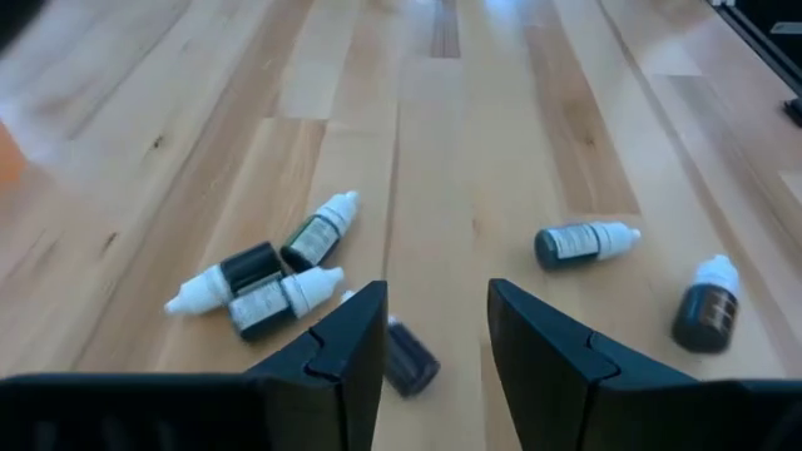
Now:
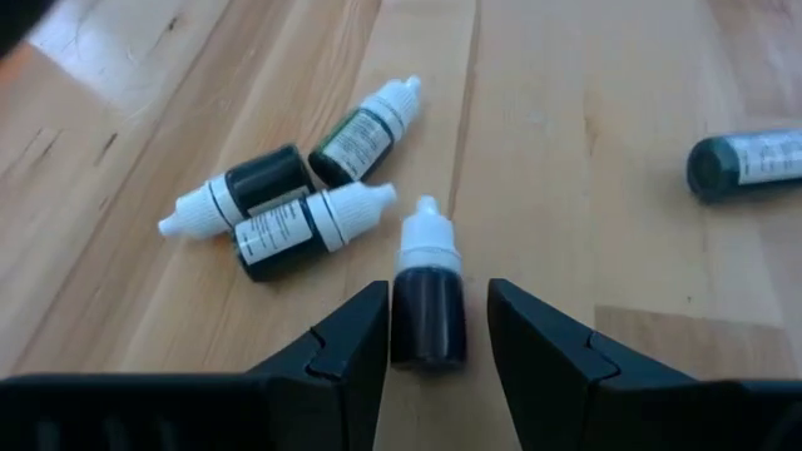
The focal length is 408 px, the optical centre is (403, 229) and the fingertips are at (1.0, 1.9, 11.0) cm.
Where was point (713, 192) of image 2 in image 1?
[547, 263]
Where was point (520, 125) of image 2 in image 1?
[429, 223]
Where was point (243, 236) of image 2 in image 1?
[237, 309]
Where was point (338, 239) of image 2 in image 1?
[305, 308]
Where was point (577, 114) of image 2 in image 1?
[467, 216]
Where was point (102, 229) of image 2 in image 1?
[109, 311]
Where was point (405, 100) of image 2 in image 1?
[347, 208]
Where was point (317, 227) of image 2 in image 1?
[291, 299]
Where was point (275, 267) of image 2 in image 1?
[259, 331]
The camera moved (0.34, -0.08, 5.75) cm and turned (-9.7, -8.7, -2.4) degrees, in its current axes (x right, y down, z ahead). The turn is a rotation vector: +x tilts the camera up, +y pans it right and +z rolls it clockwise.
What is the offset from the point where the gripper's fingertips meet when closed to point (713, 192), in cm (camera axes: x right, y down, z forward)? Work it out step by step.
In image 1: (547, 263)
Lens distortion: small
Without the rotation = (547, 263) rotated by (9.7, 8.7, 2.4) degrees = (621, 201)
Shift in x = 621 - 713 = -92 px
Pixels from centre = 621 - 403 = 218 px
Depth = (focal length · move right - pixels from centre · move ahead) / shift = (408 · 0.34 - 218 · 5.75) / (-92) = (138.72 - 1253.5) / (-92) = -1114.78 / (-92) = 12.1 cm
Right of the camera = (x - centre x) · depth / focal length = (713 - 403) · 12.1 / 408 = 9.2 cm
Down from the camera = (y - centre y) · depth / focal length = (192 - 229) · 12.1 / 408 = -1.1 cm
Offset = (right, down, depth) - fingertips = (9.2, -1.1, 12.1) - (1.0, 1.9, 11.0) = (8.2, -3.0, 1.1) cm
Between the fingers? no
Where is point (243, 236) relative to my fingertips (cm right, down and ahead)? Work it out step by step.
In image 1: (237, 309)
Lens distortion: small
Without the rotation = (237, 309) rotated by (9.7, 8.7, 2.4) degrees = (306, 231)
Shift in x = 306 - 243 = 63 px
Pixels from centre = 306 - 403 = -97 px
Depth = (focal length · move right - pixels from centre · move ahead) / shift = (408 · 0.34 - (-97) · 5.75) / 63 = (138.72 - (-557.75)) / 63 = 696.47 / 63 = 11.1 cm
Right of the camera = (x - centre x) · depth / focal length = (243 - 403) · 11.1 / 408 = -4.4 cm
Down from the camera = (y - centre y) · depth / focal length = (236 - 229) · 11.1 / 408 = 0.2 cm
Offset = (right, down, depth) - fingertips = (-4.4, 0.2, 11.1) - (1.0, 1.9, 11.0) = (-5.4, -1.7, 0.1) cm
Between the fingers? no
